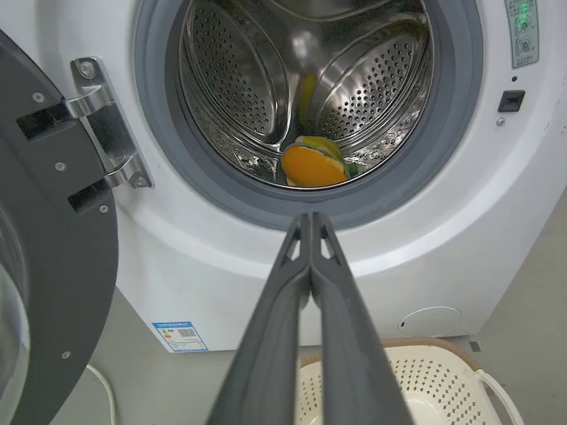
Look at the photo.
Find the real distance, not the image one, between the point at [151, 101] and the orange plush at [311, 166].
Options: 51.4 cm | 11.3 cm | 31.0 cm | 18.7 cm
31.0 cm
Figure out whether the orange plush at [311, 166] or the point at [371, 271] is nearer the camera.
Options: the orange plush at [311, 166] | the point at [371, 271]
the point at [371, 271]
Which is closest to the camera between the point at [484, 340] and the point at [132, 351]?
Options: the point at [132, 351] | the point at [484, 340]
the point at [484, 340]
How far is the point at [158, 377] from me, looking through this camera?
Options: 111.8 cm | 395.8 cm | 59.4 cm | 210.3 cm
59.4 cm
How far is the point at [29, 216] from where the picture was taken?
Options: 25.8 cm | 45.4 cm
25.8 cm
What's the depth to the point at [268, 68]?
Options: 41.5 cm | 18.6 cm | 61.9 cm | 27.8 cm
61.9 cm
